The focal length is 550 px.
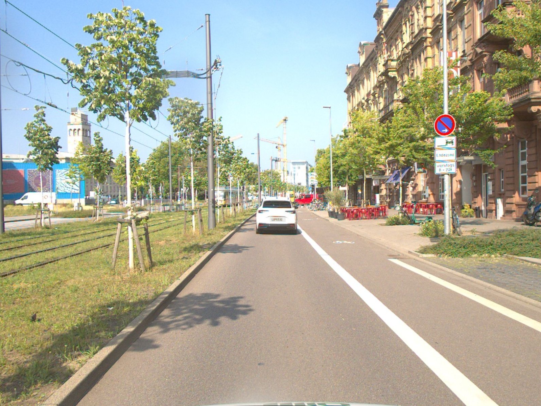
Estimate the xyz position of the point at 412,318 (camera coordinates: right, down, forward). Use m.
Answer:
(1.85, 1.43, 7.10)

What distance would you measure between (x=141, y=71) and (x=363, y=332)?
714cm

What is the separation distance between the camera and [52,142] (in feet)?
101

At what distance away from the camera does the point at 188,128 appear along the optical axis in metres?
21.4

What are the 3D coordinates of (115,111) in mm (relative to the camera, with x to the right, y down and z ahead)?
(-3075, -1738, 10861)

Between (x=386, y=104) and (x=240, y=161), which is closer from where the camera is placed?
(x=240, y=161)

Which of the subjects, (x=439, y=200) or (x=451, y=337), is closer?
(x=451, y=337)

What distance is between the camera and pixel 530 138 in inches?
965

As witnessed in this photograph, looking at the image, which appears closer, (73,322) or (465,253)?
(73,322)

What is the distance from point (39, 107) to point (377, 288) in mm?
26700

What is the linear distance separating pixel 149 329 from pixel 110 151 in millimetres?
36965

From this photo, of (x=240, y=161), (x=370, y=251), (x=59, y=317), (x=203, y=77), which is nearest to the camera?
(x=59, y=317)

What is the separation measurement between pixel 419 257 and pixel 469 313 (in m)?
7.23

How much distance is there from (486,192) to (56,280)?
25969mm

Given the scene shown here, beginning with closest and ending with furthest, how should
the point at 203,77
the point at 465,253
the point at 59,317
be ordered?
the point at 59,317 → the point at 465,253 → the point at 203,77

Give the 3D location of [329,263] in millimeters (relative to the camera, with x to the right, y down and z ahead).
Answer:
(1434, 1397, 13188)

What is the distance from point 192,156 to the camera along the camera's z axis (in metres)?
20.8

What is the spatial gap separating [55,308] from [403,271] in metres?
7.26

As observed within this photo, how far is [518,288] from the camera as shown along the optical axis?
9347 mm

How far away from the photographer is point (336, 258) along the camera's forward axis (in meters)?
14.6

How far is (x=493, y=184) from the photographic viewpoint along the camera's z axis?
28818 millimetres

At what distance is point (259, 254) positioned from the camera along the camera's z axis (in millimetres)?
14923

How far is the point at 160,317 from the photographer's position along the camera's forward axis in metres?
7.02
